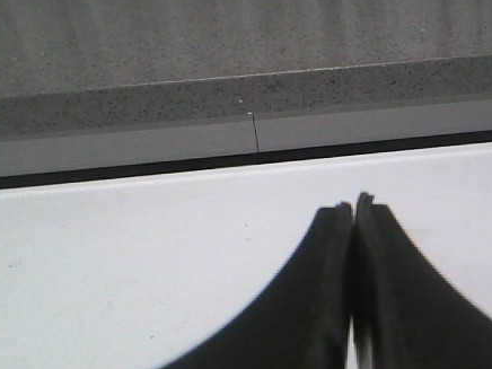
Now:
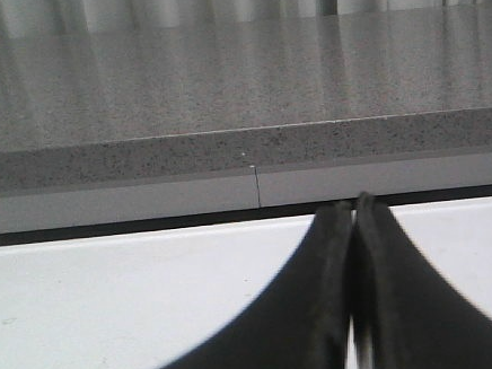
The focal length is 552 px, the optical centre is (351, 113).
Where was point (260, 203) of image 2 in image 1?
[258, 148]
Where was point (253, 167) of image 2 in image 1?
[250, 114]
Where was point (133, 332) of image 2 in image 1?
[138, 277]
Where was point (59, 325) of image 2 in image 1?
[64, 270]
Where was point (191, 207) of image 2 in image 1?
[189, 151]
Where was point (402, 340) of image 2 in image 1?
on the gripper
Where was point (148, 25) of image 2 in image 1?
out of view
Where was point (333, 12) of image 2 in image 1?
out of view
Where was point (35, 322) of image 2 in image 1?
[41, 266]
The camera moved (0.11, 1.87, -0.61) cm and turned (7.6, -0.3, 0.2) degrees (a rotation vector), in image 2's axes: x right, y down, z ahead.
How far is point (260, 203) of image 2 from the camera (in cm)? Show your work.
Match in image 1: (258, 148)
Lens distortion: small
With the camera's turn undone = (258, 148) rotated by (-7.6, 0.3, -0.2) degrees = (260, 223)
Disparity in y = 223 - 203 = 20 px
Pixels from centre = 223 - 113 = 110 px
Depth = (focal length · move down - pixels from centre · move ahead) / disparity = (552 · 1.87 - 110 · (-0.61)) / 20 = (1032.24 - (-67.1)) / 20 = 1099.34 / 20 = 55.0 cm
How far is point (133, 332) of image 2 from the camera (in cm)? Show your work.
Match in image 1: (138, 277)
Lens distortion: small
With the camera's turn undone = (138, 277) rotated by (-7.6, 0.3, -0.2) degrees = (131, 361)
Disparity in y = 361 - 332 = 29 px
Pixels from centre = 361 - 113 = 248 px
Depth = (focal length · move down - pixels from centre · move ahead) / disparity = (552 · 1.87 - 248 · (-0.61)) / 29 = (1032.24 - (-151.28)) / 29 = 1183.52 / 29 = 40.8 cm
